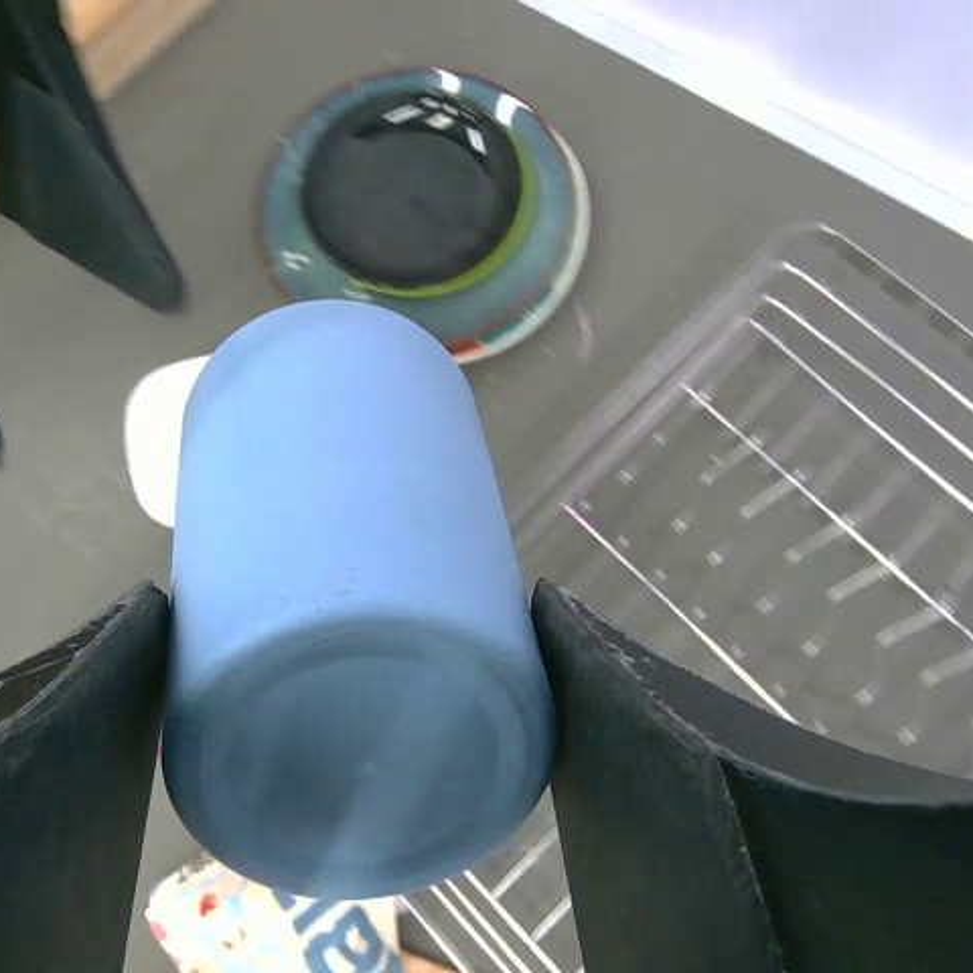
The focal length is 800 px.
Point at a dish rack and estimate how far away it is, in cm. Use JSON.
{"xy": [789, 505], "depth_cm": 49.6}
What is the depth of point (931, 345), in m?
0.510
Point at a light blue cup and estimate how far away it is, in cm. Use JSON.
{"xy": [357, 744], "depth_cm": 11.8}
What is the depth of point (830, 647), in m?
0.474
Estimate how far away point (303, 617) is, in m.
0.110
